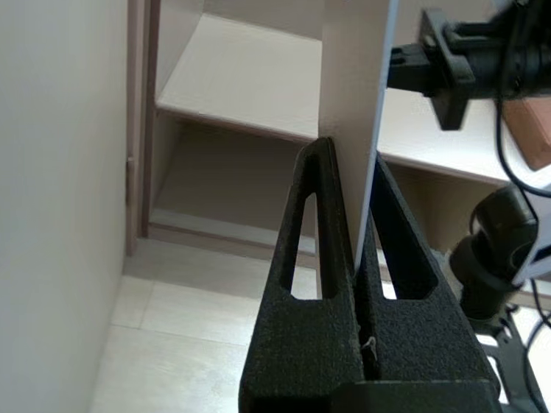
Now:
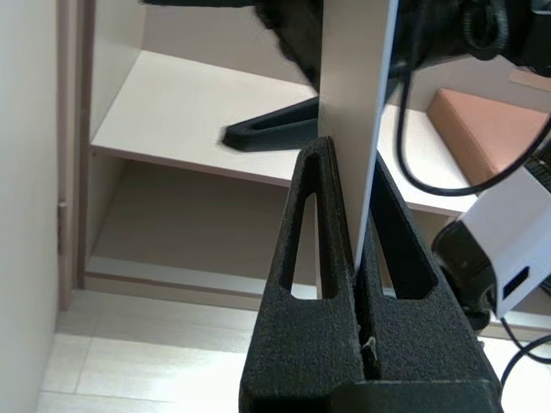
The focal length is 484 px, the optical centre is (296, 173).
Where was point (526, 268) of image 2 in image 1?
out of view
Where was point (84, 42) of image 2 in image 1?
[151, 8]
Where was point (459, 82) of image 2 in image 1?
hidden
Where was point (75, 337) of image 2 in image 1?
[140, 280]
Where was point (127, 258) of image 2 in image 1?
[186, 212]
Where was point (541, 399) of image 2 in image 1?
out of view
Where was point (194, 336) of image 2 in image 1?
[245, 286]
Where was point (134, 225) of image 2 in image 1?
[193, 181]
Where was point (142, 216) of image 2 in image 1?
[200, 172]
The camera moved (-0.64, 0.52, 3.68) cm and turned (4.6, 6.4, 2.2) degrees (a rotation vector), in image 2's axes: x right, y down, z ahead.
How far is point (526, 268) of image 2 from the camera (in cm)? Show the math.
Same point in image 1: out of view, so can't triangulate
Estimated depth ≈ 47.5 cm
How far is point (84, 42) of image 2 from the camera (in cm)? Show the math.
Same point in image 1: (151, 8)
Lens distortion: small
Corrected for the turn = (151, 8) rotated by (-4.6, -6.4, -2.2) degrees = (88, 51)
Shift in y = 51 − 42 = 9 px, too small to triangulate
Estimated depth ≈ 77.1 cm
